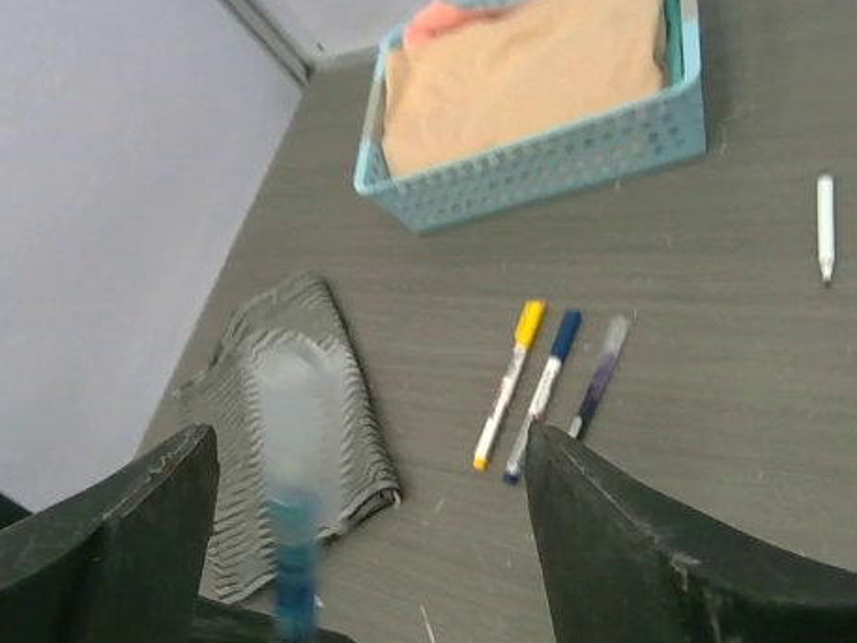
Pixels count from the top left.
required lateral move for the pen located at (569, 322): Right.
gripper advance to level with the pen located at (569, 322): 11.4 in.
